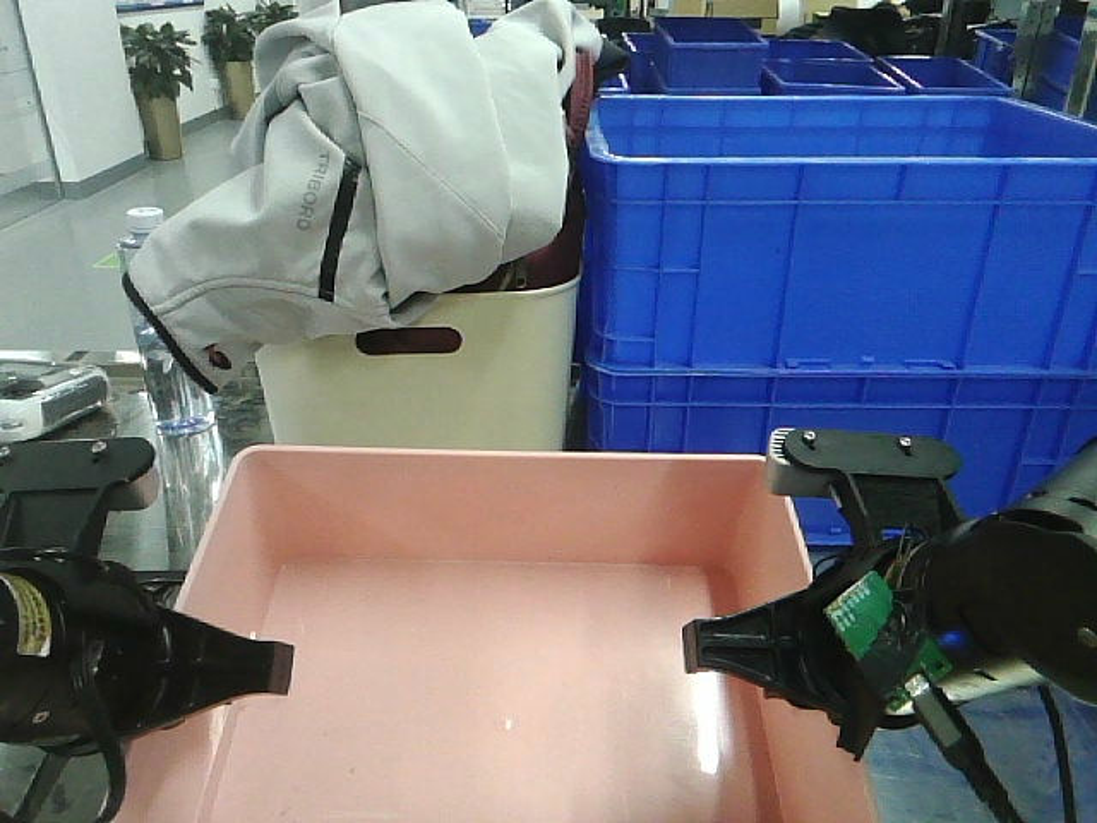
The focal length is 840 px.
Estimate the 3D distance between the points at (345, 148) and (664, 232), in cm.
23.1
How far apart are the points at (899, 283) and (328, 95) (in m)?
0.419
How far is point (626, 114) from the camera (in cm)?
85.7
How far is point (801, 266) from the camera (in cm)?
61.3
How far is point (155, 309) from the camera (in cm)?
50.9
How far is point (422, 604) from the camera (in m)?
0.538
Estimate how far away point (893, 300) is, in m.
0.630
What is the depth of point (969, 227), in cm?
60.2
